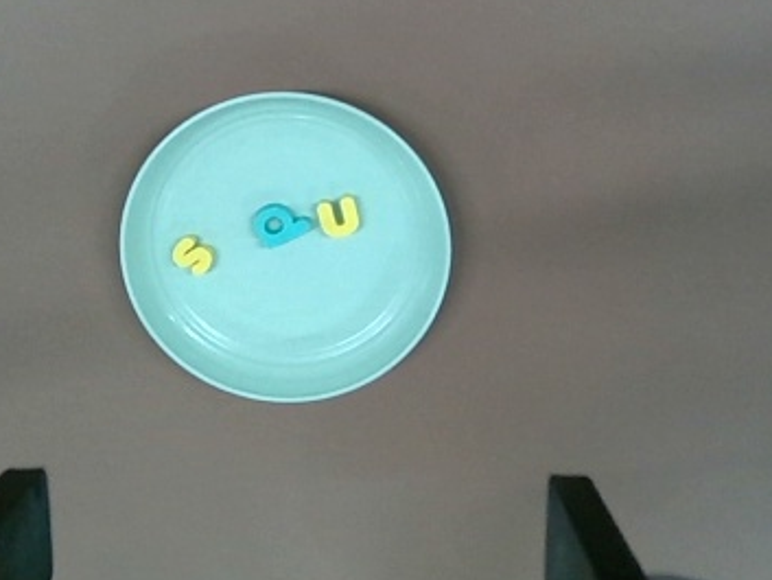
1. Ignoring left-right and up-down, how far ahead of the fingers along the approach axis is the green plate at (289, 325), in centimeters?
approximately 37.3 centimeters
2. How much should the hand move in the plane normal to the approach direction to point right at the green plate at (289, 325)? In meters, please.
left by 0.032 meters and down by 0.073 meters
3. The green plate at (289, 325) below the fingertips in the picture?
no
